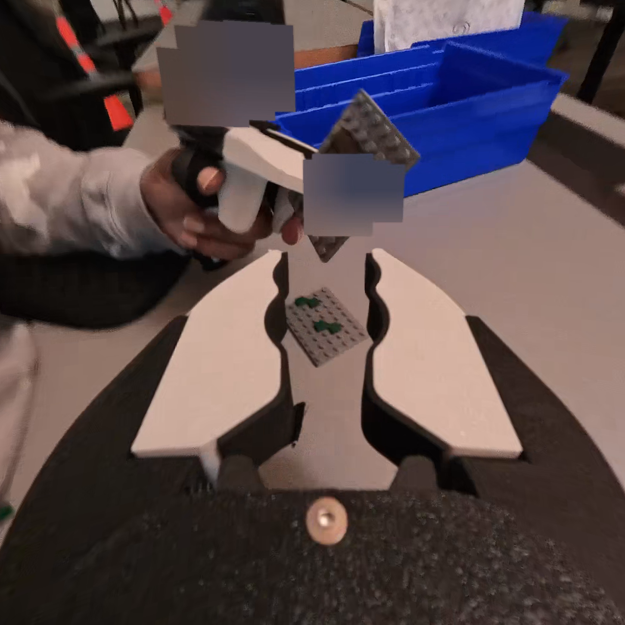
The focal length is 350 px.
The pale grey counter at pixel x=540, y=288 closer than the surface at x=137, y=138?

yep

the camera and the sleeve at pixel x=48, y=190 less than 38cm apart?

yep

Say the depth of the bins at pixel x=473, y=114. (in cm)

From the lens, the bins at pixel x=473, y=114 is about 32.6cm away.

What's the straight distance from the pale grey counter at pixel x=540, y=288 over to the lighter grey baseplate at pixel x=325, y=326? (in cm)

The direct distance between the pale grey counter at pixel x=540, y=288 and the lighter grey baseplate at pixel x=325, y=326 works out to 18.4cm.

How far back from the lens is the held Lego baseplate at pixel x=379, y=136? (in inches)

The held Lego baseplate at pixel x=379, y=136 is at a depth of 5.4in.

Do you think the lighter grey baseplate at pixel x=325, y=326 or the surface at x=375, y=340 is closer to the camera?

Of the lighter grey baseplate at pixel x=325, y=326 and the surface at x=375, y=340, the shallower in depth is the surface at x=375, y=340.

